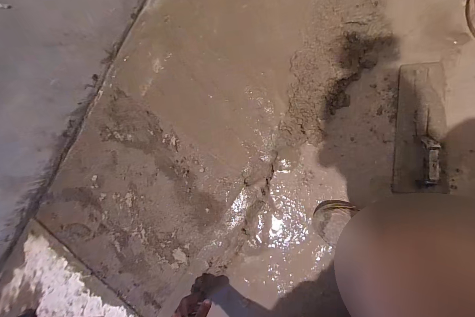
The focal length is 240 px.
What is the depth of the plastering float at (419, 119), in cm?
53.5
